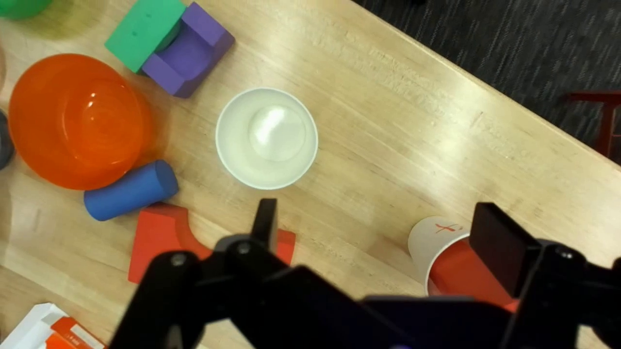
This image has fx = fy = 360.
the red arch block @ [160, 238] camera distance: 34 centimeters.
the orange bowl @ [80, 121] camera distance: 36 centimeters.
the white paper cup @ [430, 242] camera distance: 31 centimeters.
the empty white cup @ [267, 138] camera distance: 33 centimeters.
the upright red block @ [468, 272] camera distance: 26 centimeters.
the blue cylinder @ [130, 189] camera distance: 33 centimeters.
